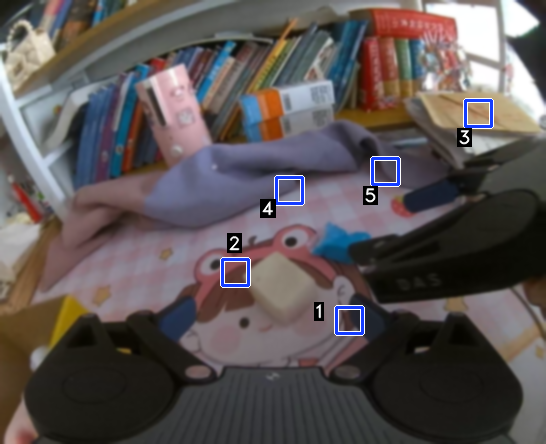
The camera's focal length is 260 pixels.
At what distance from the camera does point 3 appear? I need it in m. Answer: ~0.228 metres.
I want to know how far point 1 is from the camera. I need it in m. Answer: ~0.199 metres.
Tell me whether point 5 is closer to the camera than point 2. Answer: No.
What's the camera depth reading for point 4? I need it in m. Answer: ~0.338 metres.
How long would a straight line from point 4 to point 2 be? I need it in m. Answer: ~0.138 metres.
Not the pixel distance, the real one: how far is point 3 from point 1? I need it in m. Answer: ~0.315 metres.
